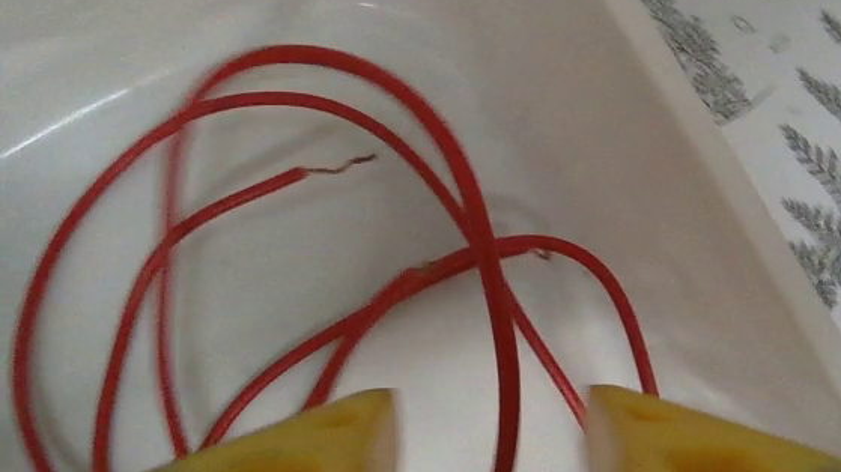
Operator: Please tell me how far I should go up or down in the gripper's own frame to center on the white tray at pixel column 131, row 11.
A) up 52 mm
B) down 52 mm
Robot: A) up 52 mm
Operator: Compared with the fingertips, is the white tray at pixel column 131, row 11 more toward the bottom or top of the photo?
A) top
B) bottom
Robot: A) top
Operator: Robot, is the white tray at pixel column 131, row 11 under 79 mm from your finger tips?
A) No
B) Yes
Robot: A) No
